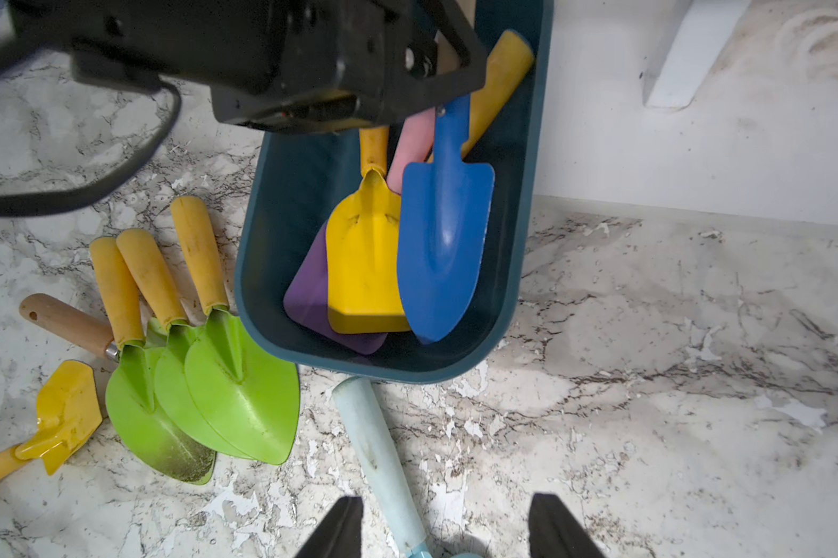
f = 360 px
Prompt: In a mirror-image copy of the picture, is the yellow shovel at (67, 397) farther right than the pink handle at (418, 127)?
Response: Yes

Prompt: On which side of the yellow shovel, left or right as the camera sees it, should a brace go so it doesn't tip when the gripper pushes it sideways?
Response: Left

Prompt: If the photo were read like a map with north at the top, which of the pink handle at (418, 127) or the yellow handle at (191, 218) would be further south?
Response: The yellow handle

Prompt: If the photo is trimmed a little at a time from the bottom, which of the yellow handle at (191, 218) or the pink handle at (418, 127) gets cut off first?
Response: The yellow handle

Prompt: If a robot asked for the rightmost of the pink handle at (418, 127) and the yellow handle at (191, 218) picked the pink handle at (418, 127), did it make a mistake?
Response: No

Prompt: If only the yellow handle at (191, 218) can be moved, which way, right or left, should it go in the camera image to line up with the gripper?
Response: Right

